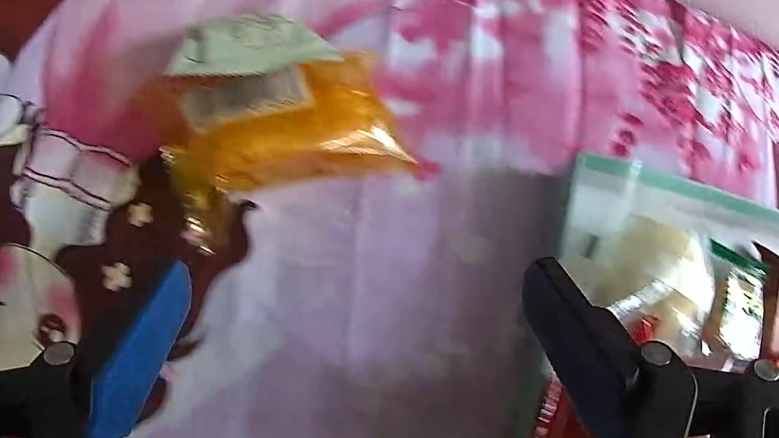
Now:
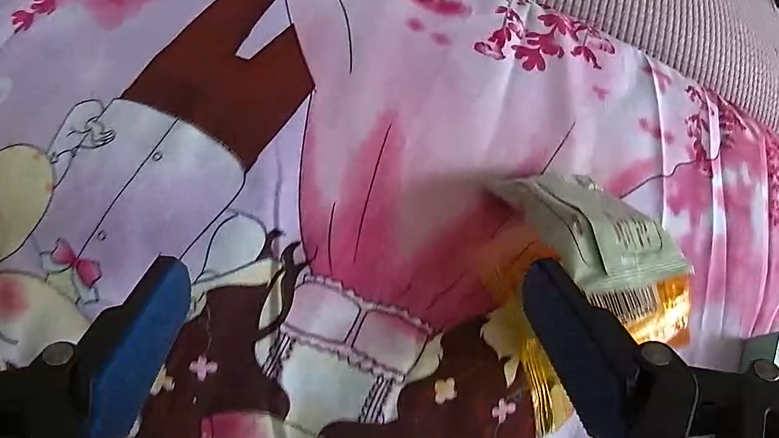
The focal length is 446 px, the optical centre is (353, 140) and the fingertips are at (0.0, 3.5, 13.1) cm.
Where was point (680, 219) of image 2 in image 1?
[418, 46]
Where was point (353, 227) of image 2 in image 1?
[74, 90]
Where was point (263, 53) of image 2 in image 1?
out of view
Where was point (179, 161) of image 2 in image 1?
out of view
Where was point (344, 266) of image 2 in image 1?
[69, 120]
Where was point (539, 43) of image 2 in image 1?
out of view
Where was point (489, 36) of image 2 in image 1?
out of view
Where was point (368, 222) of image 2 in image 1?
[85, 85]
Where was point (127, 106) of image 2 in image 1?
out of view
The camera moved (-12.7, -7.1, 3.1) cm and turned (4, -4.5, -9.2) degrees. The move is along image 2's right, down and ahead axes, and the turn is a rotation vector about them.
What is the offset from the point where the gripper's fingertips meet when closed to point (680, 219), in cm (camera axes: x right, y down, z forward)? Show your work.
Same point in image 1: (418, 46)
Lens distortion: too large to triangulate
Depth by eye: about 20.2 cm
Right of the camera: about 18.7 cm
Down from the camera: about 4.5 cm
Offset = (right, down, depth) - fingertips = (18.7, 4.5, 20.2) - (0.0, 3.5, 13.1) = (18.7, 1.0, 7.1) cm
Between the fingers? no
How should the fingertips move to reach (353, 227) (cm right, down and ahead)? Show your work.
Same point in image 1: (74, 90)
Lens distortion: too large to triangulate
Depth by eye: about 18.6 cm
Right of the camera = (x - centre x) * depth / focal length = (353 - 353) * 18.6 / 446 = 0.0 cm
Down from the camera = (y - centre y) * depth / focal length = (227 - 140) * 18.6 / 446 = 3.6 cm
Offset = (right, down, depth) - fingertips = (0.0, 3.6, 18.6) - (0.0, 3.5, 13.1) = (0.0, 0.1, 5.5) cm
Between the fingers? no
